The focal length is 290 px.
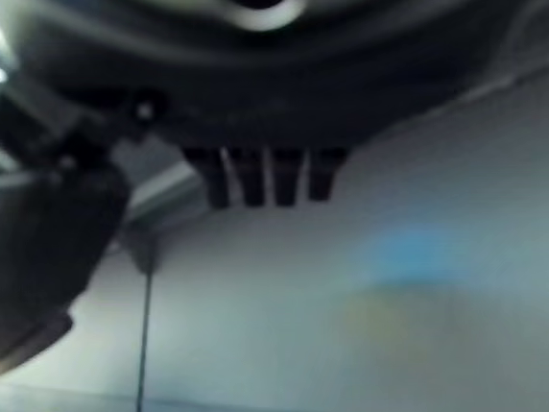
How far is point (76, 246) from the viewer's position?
8.9 centimetres

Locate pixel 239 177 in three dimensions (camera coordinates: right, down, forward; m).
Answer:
(-0.013, -0.011, 0.112)

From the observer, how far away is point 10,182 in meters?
0.074

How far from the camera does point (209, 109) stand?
0.212 ft

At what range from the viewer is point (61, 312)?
10.1 cm

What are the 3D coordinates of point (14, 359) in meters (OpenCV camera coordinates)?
(-0.094, 0.056, 0.105)

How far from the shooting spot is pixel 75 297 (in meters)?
0.102

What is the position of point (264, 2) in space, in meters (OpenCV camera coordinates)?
(-0.001, -0.031, 0.045)

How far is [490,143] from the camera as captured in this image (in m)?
0.256

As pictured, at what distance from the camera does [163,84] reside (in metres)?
0.057

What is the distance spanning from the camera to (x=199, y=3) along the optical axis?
4.4 centimetres

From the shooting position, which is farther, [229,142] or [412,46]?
[229,142]

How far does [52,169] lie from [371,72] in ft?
0.257

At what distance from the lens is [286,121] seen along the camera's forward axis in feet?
0.224

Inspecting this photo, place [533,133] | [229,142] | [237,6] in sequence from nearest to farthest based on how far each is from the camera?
[237,6] < [229,142] < [533,133]

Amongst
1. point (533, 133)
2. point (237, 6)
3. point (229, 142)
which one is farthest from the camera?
point (533, 133)

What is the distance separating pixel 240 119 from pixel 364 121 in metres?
0.029

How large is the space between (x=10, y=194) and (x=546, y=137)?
33.4cm

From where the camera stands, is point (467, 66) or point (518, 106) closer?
point (467, 66)

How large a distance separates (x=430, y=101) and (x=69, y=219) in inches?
3.80
